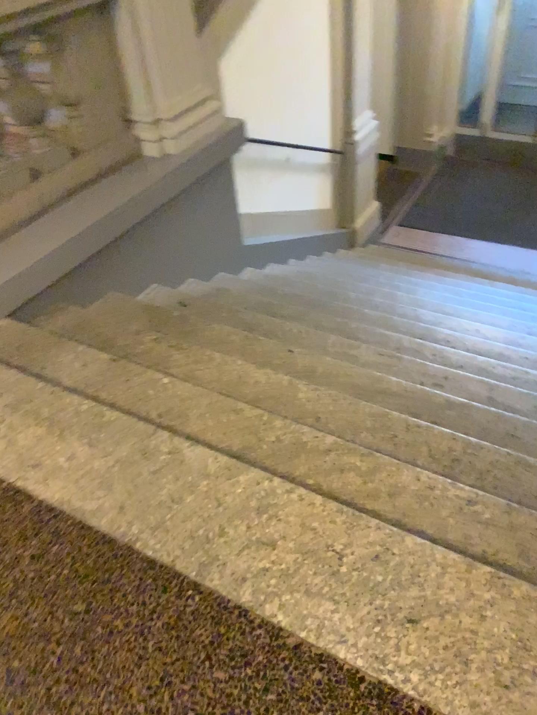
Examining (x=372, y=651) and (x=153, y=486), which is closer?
(x=372, y=651)

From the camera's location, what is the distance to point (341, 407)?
2.28m

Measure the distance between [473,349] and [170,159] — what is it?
2034 millimetres

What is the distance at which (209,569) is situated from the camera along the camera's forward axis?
1458 mm

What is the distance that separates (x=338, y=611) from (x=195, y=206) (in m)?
2.89

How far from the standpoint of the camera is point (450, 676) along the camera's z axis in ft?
4.03

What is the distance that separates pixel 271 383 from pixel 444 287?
277cm

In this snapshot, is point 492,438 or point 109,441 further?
point 492,438

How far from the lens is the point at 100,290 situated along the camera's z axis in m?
3.12

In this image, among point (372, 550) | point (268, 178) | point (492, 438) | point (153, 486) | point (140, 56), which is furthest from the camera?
point (268, 178)

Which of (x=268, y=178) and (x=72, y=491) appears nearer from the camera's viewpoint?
(x=72, y=491)

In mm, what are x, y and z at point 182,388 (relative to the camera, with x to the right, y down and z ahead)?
(-325, 146, 2256)

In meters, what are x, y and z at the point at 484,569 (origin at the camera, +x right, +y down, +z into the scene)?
(0.51, 0.52, 1.41)

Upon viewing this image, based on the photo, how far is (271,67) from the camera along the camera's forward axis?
4160mm

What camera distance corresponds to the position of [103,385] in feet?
7.21

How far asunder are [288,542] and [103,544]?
1.57 feet

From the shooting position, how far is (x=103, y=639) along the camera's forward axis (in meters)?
1.35

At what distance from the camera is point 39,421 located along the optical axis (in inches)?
74.8

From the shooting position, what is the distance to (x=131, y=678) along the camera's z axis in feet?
4.19

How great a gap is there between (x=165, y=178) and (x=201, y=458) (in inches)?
79.1

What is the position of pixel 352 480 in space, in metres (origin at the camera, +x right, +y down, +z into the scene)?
(0.26, 0.40, 1.81)

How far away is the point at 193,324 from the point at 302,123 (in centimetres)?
245

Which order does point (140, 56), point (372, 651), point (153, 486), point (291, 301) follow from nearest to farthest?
point (372, 651)
point (153, 486)
point (140, 56)
point (291, 301)
